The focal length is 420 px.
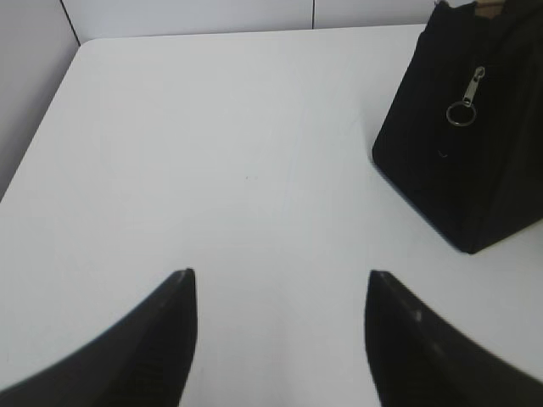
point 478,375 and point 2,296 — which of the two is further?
point 2,296

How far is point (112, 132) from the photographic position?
51.6cm

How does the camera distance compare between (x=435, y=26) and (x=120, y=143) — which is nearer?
(x=435, y=26)

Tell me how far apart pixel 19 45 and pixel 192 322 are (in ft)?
1.818

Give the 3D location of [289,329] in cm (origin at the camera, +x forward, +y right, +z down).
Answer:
(34.1, 1.3, 11.2)

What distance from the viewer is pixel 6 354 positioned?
13.02 inches

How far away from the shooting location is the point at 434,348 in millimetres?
78

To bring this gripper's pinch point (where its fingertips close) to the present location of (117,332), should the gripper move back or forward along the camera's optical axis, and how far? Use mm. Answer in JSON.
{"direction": "back", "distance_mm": 35}

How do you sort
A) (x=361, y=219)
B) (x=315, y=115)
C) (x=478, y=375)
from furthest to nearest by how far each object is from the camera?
(x=315, y=115)
(x=361, y=219)
(x=478, y=375)

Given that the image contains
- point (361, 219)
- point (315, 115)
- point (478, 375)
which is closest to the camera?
point (478, 375)

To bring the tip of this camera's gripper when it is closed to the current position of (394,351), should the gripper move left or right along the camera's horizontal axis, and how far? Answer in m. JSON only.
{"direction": "right", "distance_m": 0.025}

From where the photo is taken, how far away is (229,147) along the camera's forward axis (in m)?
0.495

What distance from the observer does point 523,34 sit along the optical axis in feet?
0.890

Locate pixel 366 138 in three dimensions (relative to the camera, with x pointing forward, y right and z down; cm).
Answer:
(50.2, 11.1, -6.4)

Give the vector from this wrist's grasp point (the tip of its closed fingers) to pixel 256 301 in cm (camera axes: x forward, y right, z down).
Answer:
(23.8, -1.7, 6.2)

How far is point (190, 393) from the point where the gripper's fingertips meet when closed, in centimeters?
23.1

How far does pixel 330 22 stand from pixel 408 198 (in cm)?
38.1

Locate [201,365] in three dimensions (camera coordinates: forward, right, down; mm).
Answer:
(322, -56, 134)

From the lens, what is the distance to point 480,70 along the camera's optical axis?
0.303m

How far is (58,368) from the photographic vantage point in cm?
7.3

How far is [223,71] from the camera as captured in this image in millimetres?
608

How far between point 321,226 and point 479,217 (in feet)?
0.460

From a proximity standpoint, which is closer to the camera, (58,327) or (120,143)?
(58,327)

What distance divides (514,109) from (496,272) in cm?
15.6

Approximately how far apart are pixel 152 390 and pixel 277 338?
0.866 feet

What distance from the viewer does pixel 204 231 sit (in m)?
0.410

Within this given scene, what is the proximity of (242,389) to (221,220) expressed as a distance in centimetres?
16.2
